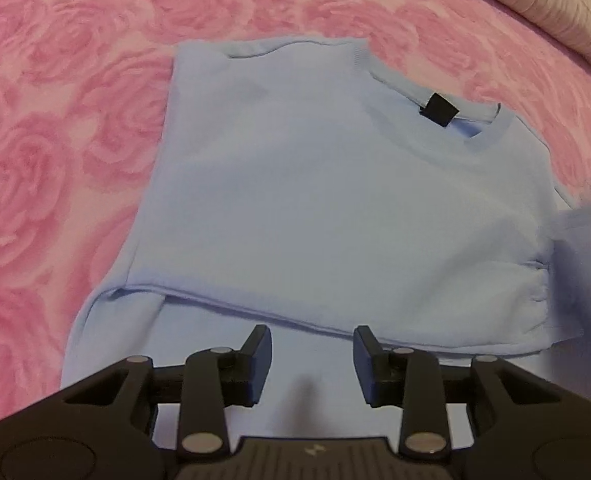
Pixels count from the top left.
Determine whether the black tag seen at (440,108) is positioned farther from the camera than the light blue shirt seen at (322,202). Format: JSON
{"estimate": true}

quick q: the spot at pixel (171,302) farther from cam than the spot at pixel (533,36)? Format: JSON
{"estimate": false}

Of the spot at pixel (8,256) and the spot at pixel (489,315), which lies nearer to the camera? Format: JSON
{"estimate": "spot at pixel (8,256)"}

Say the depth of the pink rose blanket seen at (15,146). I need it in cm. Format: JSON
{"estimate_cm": 22.3}

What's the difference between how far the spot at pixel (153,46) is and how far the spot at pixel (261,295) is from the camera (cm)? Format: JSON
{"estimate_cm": 4.9}

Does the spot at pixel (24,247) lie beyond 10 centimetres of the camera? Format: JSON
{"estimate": true}

